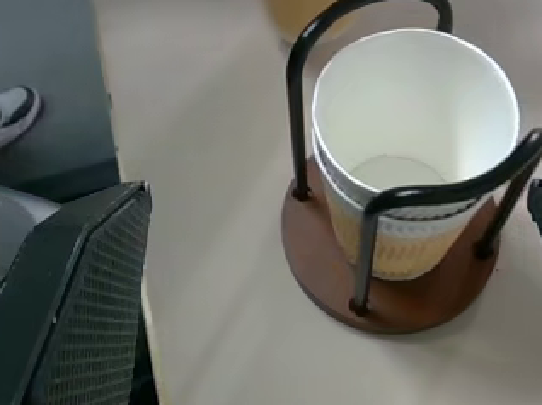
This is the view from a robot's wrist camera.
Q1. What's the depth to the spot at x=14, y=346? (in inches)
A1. Looks like 2.6 in.

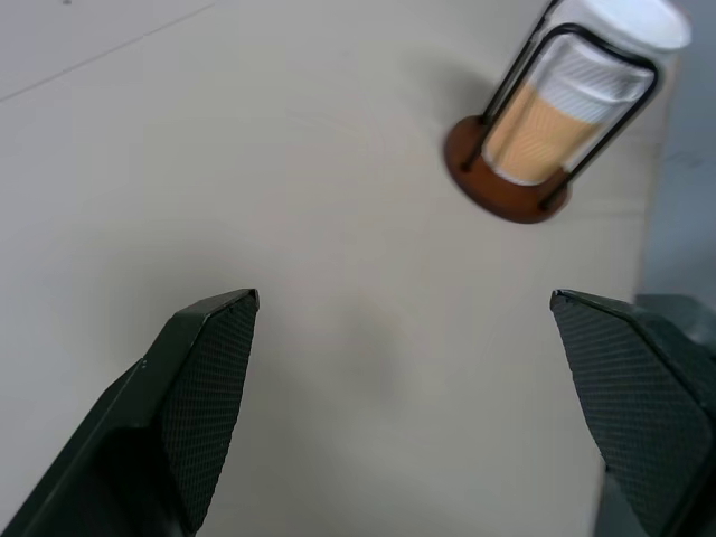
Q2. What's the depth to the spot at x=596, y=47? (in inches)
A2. Looks like 9.0 in.

